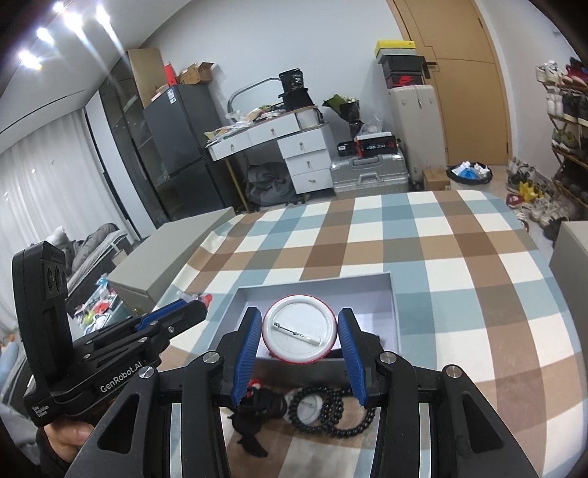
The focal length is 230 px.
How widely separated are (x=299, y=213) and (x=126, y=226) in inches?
126.02

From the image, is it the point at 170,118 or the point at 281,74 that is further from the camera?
the point at 170,118

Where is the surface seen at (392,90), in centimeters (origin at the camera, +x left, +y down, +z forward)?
(-60.1, -108.8, 111.2)

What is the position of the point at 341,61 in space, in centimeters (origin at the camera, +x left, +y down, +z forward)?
(-33.6, -159.3, 133.8)

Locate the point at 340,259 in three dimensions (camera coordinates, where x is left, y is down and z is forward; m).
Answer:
(-0.064, 0.006, 0.365)

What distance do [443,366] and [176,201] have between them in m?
2.60

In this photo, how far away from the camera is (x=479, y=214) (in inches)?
13.19

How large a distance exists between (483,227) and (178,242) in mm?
699

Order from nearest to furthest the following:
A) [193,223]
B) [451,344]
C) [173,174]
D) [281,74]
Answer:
[451,344] < [193,223] < [281,74] < [173,174]

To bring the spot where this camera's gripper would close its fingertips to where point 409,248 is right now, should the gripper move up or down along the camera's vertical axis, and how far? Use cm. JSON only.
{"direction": "up", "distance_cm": 4.7}

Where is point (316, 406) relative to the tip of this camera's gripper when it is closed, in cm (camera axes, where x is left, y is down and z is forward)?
(-1.4, 10.9, 5.4)

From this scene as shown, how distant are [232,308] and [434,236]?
0.33 m

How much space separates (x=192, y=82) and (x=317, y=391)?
2.46 meters

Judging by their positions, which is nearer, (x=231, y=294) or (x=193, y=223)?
(x=231, y=294)

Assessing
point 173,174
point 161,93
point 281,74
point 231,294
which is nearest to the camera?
point 231,294

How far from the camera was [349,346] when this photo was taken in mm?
88

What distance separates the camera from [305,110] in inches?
53.53

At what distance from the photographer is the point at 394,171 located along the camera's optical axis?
1194 mm

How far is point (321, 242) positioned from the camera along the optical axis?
0.42m

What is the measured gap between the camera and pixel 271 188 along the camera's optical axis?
6.313 ft

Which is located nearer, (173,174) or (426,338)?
(426,338)

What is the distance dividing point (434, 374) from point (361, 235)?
0.35 meters

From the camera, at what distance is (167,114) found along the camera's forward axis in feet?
4.80

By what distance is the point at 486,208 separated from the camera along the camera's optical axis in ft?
1.12

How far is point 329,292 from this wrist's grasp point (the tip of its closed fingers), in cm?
12.0

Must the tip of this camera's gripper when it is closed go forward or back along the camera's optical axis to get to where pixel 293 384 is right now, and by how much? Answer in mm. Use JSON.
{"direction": "forward", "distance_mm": 72}

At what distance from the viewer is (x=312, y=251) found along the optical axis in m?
0.41
